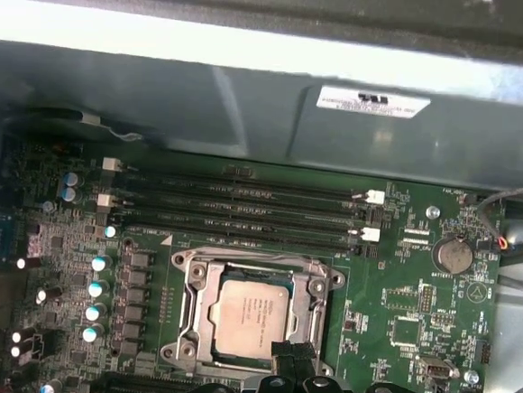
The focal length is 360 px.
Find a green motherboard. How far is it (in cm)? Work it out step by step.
Position in the image: (404, 247)
Endpoints: (28, 288), (496, 272)
Apparent span = sqrt((496 - 28)^2 + (288 - 272)^2) = 468 px
Physical span: about 28.5 cm
Depth = focal length * physical span / apparent span = 360 * 28.5 / 468 = 21.9 cm
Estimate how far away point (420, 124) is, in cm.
11.6
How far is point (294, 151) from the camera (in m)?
0.180
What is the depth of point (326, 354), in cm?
21.4
